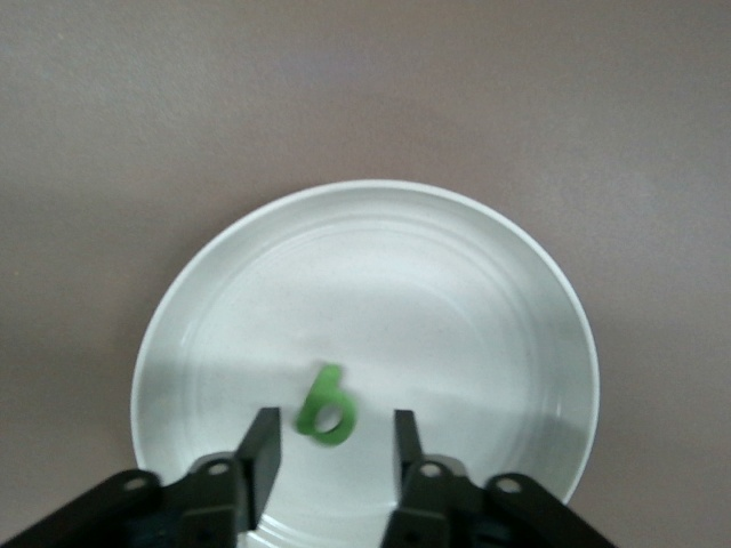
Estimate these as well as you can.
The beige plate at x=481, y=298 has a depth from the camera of 20 centimetres.
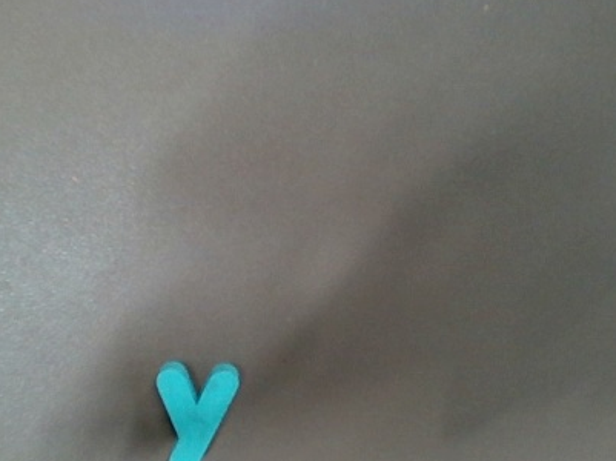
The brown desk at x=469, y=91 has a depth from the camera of 18 centimetres.
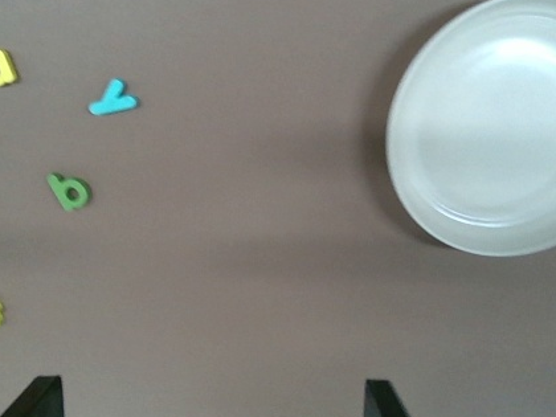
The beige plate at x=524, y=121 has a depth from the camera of 40 centimetres.
